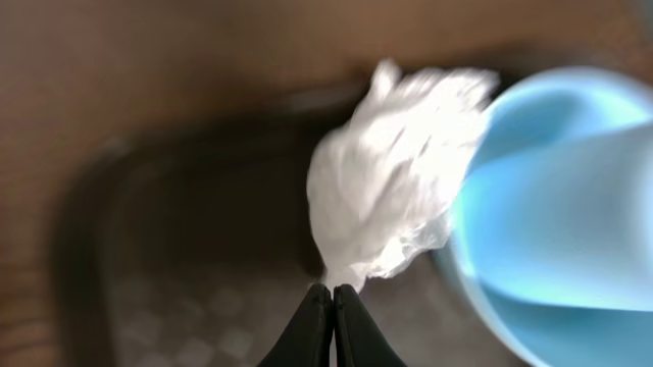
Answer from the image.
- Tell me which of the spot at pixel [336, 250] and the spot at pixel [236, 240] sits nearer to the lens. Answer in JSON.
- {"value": "spot at pixel [336, 250]"}
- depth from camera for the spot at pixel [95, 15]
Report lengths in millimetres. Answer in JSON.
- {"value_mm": 168}
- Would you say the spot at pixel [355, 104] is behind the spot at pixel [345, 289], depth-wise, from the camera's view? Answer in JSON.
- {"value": true}
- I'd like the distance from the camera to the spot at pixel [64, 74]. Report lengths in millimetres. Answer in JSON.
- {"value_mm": 160}
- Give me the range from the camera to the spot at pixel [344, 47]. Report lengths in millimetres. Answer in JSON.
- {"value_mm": 184}
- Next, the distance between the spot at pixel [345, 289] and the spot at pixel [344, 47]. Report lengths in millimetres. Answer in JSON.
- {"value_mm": 142}
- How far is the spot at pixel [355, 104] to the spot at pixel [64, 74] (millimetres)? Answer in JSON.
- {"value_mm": 144}
